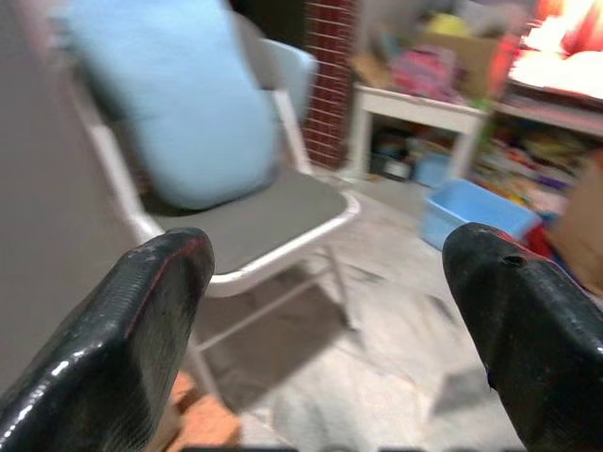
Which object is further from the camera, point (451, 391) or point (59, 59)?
point (451, 391)

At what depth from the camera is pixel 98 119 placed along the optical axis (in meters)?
0.688

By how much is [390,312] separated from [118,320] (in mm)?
1108

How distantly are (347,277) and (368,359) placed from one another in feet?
0.966

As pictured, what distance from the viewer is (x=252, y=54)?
34.33 inches

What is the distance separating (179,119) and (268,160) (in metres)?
0.210

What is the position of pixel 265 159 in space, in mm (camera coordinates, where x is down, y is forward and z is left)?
(-149, 846, 83)

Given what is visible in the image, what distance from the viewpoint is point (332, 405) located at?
0.881 meters

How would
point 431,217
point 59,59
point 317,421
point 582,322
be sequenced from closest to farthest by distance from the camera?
1. point 582,322
2. point 59,59
3. point 317,421
4. point 431,217

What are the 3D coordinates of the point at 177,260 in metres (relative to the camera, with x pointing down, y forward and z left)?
(0.007, 0.079, 0.026)

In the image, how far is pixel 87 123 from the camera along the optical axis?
697 mm

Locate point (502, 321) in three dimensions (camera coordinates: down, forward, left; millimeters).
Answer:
(19, 75, -40)

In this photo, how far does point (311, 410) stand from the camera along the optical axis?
0.872 m

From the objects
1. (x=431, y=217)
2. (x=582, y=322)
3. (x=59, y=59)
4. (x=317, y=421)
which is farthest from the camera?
(x=431, y=217)

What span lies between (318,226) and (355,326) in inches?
16.39

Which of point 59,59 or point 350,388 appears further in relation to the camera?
point 350,388

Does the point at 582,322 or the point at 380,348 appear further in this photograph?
the point at 380,348

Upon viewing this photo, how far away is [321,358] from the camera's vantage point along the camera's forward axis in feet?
3.205

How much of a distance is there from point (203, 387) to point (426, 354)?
56.5cm

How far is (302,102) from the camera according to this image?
1.007 meters

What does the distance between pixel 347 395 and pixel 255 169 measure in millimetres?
569

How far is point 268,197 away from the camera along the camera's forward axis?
0.840 meters

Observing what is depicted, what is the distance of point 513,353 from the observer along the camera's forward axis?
2.85 inches
